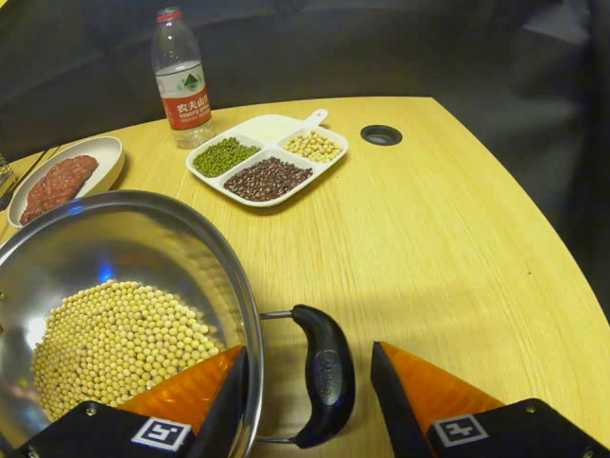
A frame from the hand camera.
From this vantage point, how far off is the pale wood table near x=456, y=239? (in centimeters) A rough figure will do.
It's 24 cm away.
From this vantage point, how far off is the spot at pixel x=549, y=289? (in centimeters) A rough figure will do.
It's 19 cm away.
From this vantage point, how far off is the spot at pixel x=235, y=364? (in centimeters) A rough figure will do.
It's 12 cm away.
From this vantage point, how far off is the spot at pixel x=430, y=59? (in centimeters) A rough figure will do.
It's 41 cm away.
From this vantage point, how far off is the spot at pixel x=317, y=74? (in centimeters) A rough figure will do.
It's 44 cm away.
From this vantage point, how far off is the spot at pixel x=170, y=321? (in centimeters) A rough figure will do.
It's 19 cm away.
